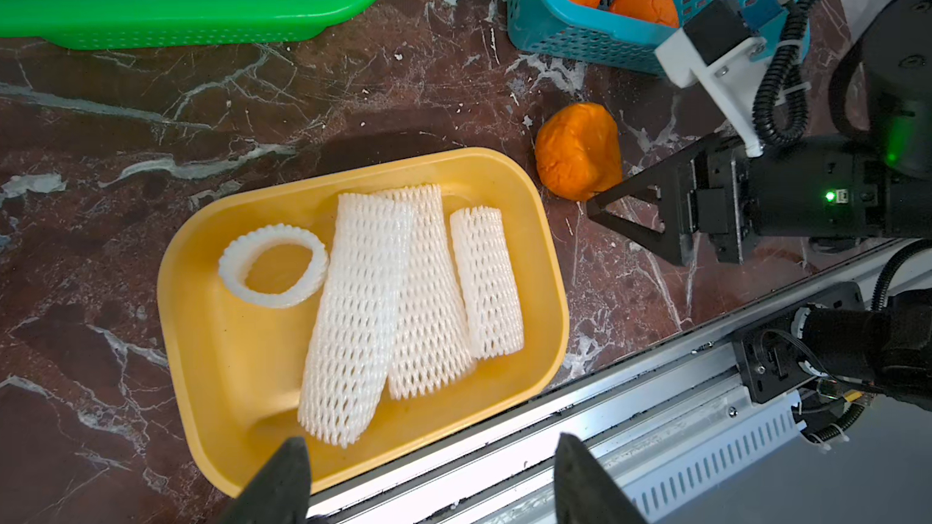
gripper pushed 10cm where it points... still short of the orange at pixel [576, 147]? yes
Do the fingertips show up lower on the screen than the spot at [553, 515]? No.
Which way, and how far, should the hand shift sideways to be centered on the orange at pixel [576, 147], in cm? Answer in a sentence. The off-center distance of the orange at pixel [576, 147] from the gripper centerline is 11.7cm to the right.
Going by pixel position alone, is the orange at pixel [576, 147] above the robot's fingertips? Yes.
